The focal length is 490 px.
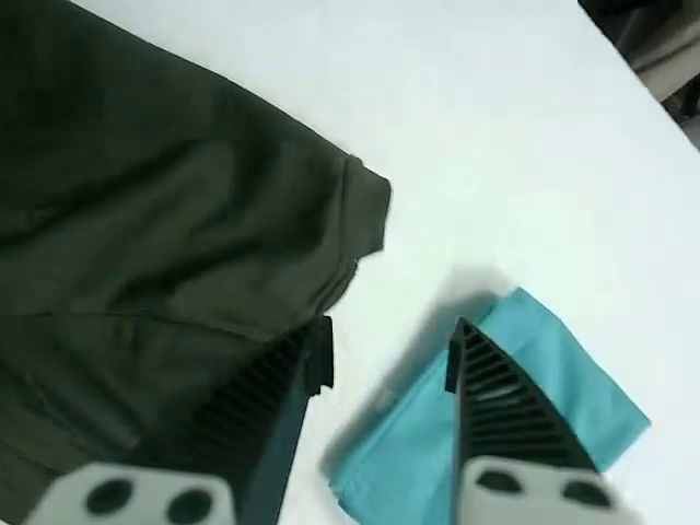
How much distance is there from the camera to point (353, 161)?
0.270 metres

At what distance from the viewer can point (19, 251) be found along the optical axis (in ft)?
0.673

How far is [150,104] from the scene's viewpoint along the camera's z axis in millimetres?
230

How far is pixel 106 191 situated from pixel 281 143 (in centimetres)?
8.5

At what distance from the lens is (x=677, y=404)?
37.0 centimetres

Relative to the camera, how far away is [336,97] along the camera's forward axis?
27.3 cm

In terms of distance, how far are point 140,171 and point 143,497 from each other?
0.609ft

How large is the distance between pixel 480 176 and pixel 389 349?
0.405 feet

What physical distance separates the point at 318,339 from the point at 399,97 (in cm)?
20.3

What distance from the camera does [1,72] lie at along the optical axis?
0.206m

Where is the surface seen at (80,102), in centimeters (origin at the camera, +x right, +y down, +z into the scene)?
(-12.2, -7.0, 21.7)

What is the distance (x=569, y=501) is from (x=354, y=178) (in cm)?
21.7

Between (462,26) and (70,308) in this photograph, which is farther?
(462,26)

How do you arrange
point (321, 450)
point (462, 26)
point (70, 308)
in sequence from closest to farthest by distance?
point (70, 308), point (321, 450), point (462, 26)

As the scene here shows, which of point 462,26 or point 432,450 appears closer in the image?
point 432,450

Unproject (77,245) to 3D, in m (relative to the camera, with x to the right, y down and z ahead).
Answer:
(-0.122, -0.007, 0.213)

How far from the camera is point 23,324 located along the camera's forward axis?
0.206 meters

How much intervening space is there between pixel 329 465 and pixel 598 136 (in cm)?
29.1

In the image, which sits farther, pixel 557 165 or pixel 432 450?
pixel 557 165

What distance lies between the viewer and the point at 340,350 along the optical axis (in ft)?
0.860

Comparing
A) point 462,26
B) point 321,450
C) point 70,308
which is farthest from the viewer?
point 462,26

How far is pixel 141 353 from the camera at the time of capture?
22.2cm

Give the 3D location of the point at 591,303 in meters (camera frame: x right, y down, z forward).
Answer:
(0.160, 0.028, 0.342)
